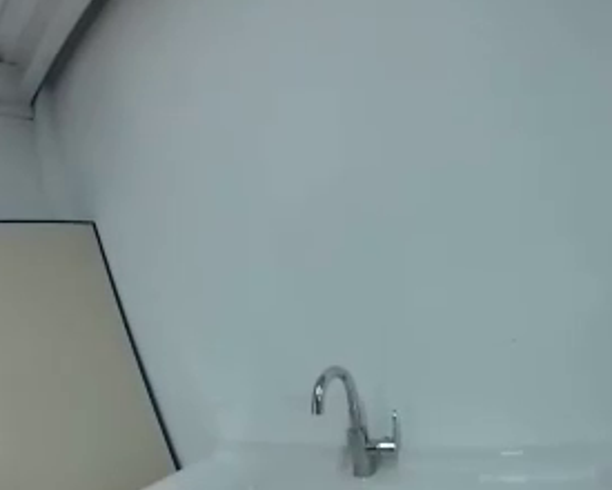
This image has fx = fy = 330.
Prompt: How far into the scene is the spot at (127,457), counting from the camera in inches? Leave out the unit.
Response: 34.3

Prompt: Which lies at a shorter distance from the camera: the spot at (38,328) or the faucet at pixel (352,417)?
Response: faucet at pixel (352,417)

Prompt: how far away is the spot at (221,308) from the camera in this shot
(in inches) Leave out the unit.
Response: 37.7

